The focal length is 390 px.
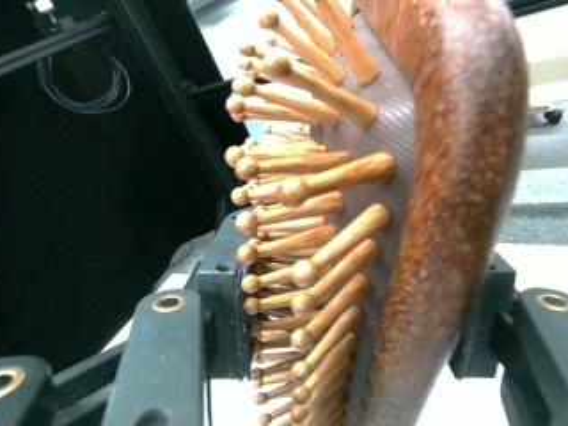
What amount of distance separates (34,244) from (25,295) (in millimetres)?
150

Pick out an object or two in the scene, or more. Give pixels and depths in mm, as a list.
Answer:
- brush (426, 205): 52 mm
- wooden pins (313, 231): 79 mm

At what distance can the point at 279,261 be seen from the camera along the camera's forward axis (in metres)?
0.082

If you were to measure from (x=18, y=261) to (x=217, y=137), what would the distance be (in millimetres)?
741

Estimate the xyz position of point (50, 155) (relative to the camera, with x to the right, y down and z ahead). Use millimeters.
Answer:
(-706, -175, 1205)

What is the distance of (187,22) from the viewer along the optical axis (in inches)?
50.35

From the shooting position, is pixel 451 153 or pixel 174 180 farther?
pixel 174 180

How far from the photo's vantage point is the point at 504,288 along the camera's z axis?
7.4 centimetres

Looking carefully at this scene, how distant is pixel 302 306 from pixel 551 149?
171.3 centimetres

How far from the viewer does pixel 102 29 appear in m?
1.247

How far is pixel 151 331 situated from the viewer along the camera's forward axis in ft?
0.217

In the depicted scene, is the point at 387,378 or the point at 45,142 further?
the point at 45,142

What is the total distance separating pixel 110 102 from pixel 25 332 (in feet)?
2.501

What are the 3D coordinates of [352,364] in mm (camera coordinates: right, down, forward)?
(15, 32, 81)

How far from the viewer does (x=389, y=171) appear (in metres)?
0.061

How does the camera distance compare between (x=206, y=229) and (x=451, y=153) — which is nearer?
(x=451, y=153)

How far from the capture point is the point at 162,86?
4.376 ft

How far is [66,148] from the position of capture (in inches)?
48.77
